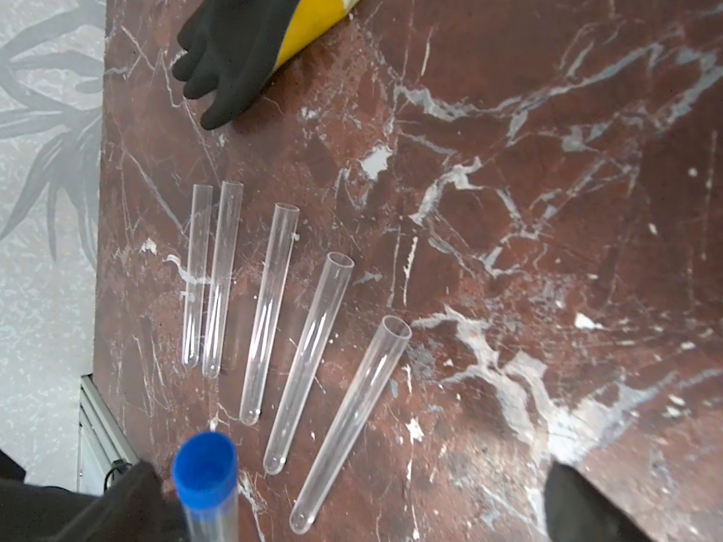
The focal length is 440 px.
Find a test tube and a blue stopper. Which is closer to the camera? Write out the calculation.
Test tube: pixel (390, 339), depth ≈ 21.8 cm
Blue stopper: pixel (205, 463), depth ≈ 10.9 cm
Comparison: 10.9 < 21.8
Closer: blue stopper
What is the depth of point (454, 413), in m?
0.191
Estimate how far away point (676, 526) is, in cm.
13.4
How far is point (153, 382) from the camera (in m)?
0.463
